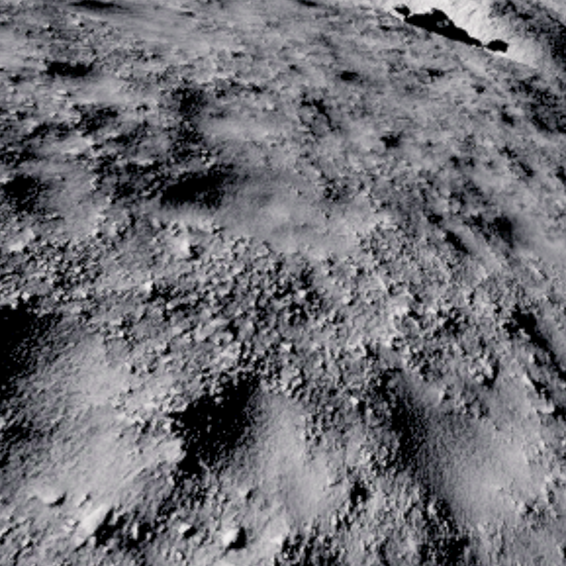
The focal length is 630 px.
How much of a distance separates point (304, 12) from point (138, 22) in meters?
5.79

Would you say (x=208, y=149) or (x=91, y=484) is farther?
(x=208, y=149)

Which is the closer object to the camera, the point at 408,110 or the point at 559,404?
the point at 559,404

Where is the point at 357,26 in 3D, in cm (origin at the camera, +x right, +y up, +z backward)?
(172, 594, -1367)

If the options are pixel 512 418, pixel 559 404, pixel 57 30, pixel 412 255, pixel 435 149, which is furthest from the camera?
pixel 435 149

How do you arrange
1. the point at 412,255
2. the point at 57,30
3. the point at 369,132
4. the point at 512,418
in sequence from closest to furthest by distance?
1. the point at 512,418
2. the point at 412,255
3. the point at 57,30
4. the point at 369,132

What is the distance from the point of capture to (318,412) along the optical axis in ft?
11.7

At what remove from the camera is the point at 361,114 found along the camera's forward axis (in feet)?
28.0

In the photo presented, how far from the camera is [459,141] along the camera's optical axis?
965 cm

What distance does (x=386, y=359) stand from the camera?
420 centimetres

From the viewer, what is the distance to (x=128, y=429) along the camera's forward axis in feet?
9.81

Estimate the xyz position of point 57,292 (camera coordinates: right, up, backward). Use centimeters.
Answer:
(-116, -2, -351)

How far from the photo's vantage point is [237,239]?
4.69 metres

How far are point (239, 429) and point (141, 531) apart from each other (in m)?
0.72

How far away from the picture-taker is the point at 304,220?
5392 mm

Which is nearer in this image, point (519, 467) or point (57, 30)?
point (519, 467)

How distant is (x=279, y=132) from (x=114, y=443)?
4.54 meters

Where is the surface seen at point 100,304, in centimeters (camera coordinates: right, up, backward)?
(-96, -9, -356)

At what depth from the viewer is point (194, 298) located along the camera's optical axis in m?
3.94

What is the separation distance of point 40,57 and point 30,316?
3501 millimetres

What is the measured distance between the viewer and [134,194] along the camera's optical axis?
15.2ft

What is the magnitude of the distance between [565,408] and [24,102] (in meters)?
4.72

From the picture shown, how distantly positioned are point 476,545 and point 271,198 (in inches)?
126
